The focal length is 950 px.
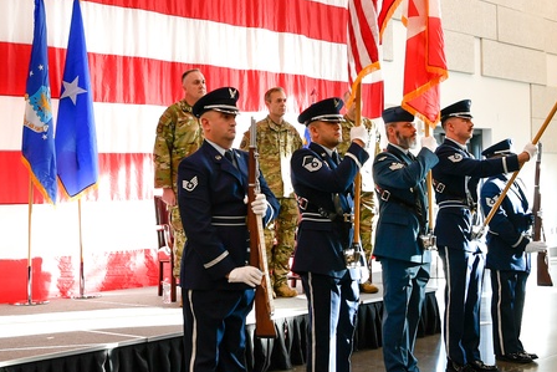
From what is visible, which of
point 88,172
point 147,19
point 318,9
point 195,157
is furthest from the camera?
point 318,9

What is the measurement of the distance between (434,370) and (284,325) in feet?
3.45

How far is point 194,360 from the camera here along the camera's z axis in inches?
166

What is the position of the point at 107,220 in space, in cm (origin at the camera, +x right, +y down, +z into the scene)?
(-144, 29, 797)

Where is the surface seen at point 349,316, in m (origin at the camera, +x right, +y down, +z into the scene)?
(0.37, 0.67, 4.92)

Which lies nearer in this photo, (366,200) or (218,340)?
(218,340)

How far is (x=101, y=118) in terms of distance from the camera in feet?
25.9

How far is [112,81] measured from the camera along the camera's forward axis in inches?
315

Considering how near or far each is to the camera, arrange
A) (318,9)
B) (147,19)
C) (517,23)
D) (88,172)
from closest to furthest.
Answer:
(88,172) → (147,19) → (318,9) → (517,23)

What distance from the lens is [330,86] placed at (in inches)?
409

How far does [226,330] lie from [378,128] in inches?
252

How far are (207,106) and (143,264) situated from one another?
14.1 feet

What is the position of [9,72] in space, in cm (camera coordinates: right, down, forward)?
(-206, -87, 722)

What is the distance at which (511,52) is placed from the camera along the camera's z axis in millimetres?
14193

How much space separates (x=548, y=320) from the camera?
8.40m

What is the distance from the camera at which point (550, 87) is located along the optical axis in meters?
15.2

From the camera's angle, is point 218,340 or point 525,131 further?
point 525,131

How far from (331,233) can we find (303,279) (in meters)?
0.32

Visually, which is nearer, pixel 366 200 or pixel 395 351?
pixel 395 351

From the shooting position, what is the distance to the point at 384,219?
18.1ft

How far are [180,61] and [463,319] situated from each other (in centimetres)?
385

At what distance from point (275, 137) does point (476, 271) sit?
2.03 meters

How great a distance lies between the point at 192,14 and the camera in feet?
28.7
